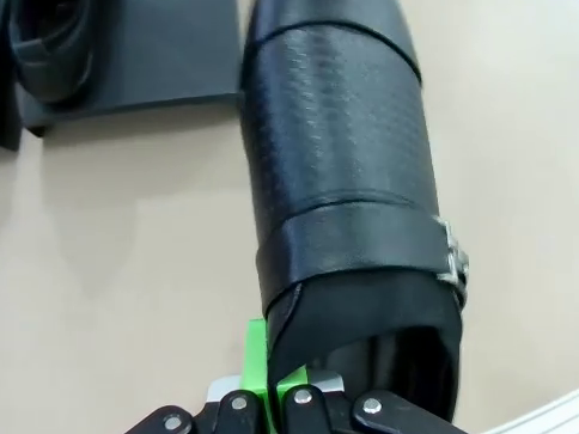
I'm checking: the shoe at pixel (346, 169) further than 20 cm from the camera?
Nope

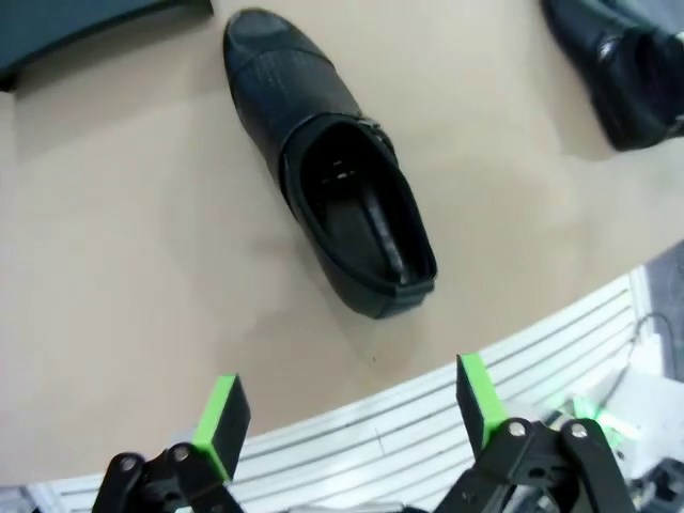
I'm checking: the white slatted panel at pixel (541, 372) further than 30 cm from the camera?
Yep

